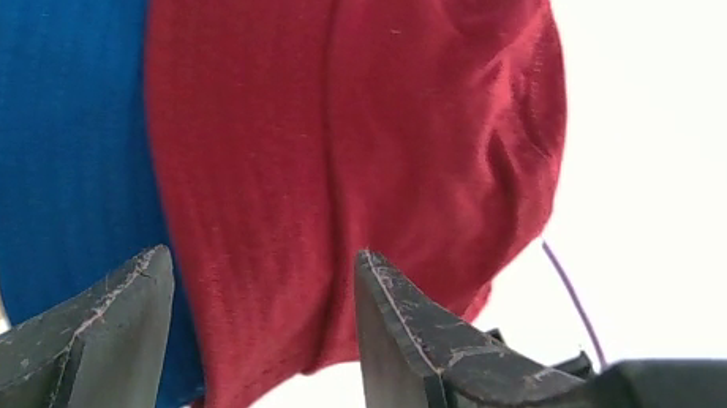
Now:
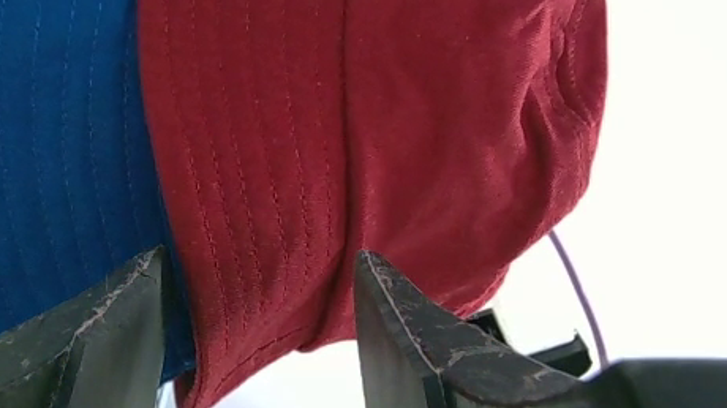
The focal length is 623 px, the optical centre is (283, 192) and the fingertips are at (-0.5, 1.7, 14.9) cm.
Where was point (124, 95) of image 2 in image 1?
[135, 154]
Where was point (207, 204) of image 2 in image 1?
[210, 246]
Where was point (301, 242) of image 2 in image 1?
[295, 275]
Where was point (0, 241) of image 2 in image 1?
[31, 282]
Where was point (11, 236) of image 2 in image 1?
[40, 281]
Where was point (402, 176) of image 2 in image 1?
[382, 212]
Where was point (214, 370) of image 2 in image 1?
[223, 391]
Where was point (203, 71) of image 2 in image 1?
[203, 131]
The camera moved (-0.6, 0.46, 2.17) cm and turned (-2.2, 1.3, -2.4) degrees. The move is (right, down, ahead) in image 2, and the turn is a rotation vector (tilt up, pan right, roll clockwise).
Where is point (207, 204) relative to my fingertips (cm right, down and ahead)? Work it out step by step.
Same point in image 1: (210, 246)
Lens distortion: small
With the camera's turn undone = (210, 246) rotated by (2.2, -1.3, 2.4) degrees = (194, 219)
Disparity in y = 219 − 204 = 15 px
Pixels from centre = 219 − 192 = 27 px
Depth = (focal length × move down − pixels from centre × move ahead) ÷ disparity = (623 × 0.46 − 27 × 2.17) ÷ 15 = (286.58 − 58.59) ÷ 15 = 227.99 ÷ 15 = 15.2 cm
Right of the camera = (x − centre x) × depth ÷ focal length = (207 − 283) × 15.2 ÷ 623 = -1.9 cm
Down from the camera = (y − centre y) × depth ÷ focal length = (204 − 192) × 15.2 ÷ 623 = 0.3 cm
Offset = (right, down, depth) − fingertips = (-1.9, 0.3, 15.2) − (-0.5, 1.7, 14.9) = (-1.4, -1.4, 0.3) cm
Between the fingers? maybe
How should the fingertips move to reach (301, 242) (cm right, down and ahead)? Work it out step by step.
Same point in image 1: (295, 275)
Lens distortion: small
With the camera's turn undone = (295, 275) rotated by (2.2, -1.3, 2.4) degrees = (278, 251)
Disparity in x = 278 − 301 = -23 px
Pixels from centre = 278 − 283 = -5 px
Depth = (focal length × move right − pixels from centre × move ahead) ÷ disparity = (623 × (-0.6) − (-5) × 2.17) ÷ (-23) = (-373.8 − (-10.85)) ÷ (-23) = -362.95 ÷ (-23) = 15.8 cm
Right of the camera = (x − centre x) × depth ÷ focal length = (301 − 283) × 15.8 ÷ 623 = 0.5 cm
Down from the camera = (y − centre y) × depth ÷ focal length = (242 − 192) × 15.8 ÷ 623 = 1.3 cm
Offset = (right, down, depth) − fingertips = (0.5, 1.3, 15.8) − (-0.5, 1.7, 14.9) = (1.0, -0.4, 0.9) cm
Between the fingers? maybe
